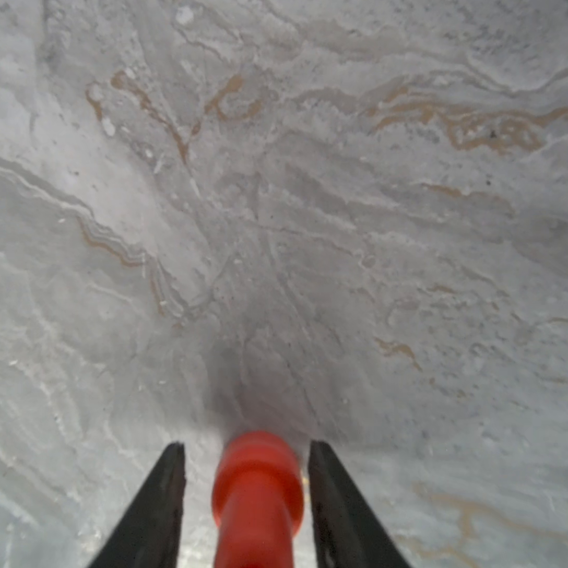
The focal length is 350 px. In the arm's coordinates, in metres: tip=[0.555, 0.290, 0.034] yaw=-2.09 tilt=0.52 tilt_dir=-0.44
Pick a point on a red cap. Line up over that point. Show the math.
Red cap: at (256, 487)
Where the gripper would land: (252, 464)
Offset right in the picture ≈ 0.001 m
Offset up in the picture ≈ 0.000 m
Picture right, in the arm's axes = (cos(yaw), sin(yaw)) = (cos(-2.09), sin(-2.09)) = (-0.496, -0.868)
Picture up, in the arm's axes = (-sin(yaw), cos(yaw)) = (0.868, -0.496)
Move = offset right · picture right + offset up · picture up = 0.001 · (-0.496, -0.868) + 0.000 · (0.868, -0.496) = (0.000, -0.001) m
Goal = tip + move = (0.555, 0.290) + (0.000, -0.001) = (0.555, 0.289) m
Distance to move = √(0.000² + (-0.001)²) = 0.001 m
Lined up to begin with (within 0.02 m)? 0.001 < 0.02, so yes
